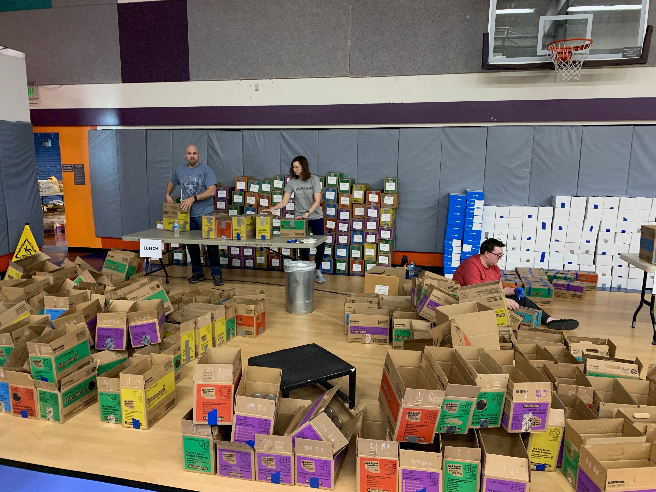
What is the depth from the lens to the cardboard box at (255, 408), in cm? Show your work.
Edge pixels: (257, 366), (247, 443)
Real span across the line of sight: about 39.0 cm
Apparent span = sqrt((257 - 247)^2 + (443 - 366)^2) = 78 px
Focal length: about 440 px
Distance = focal length * real span / apparent span = 440 * 39.0 / 78 = 220.0 cm
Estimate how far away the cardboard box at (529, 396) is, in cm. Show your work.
Edge pixels: (516, 351), (512, 432)
Real span across the line of sight: about 39.9 cm
Apparent span = sqrt((516 - 512)^2 + (432 - 351)^2) = 81 px
Distance = focal length * real span / apparent span = 440 * 39.9 / 81 = 216.7 cm
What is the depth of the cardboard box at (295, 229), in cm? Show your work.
Edge pixels: (279, 227), (308, 228)
Real span across the line of sight: about 34.0 cm
Apparent span = sqrt((308 - 279)^2 + (228 - 227)^2) = 29 px
Distance = focal length * real span / apparent span = 440 * 34.0 / 29 = 515.9 cm
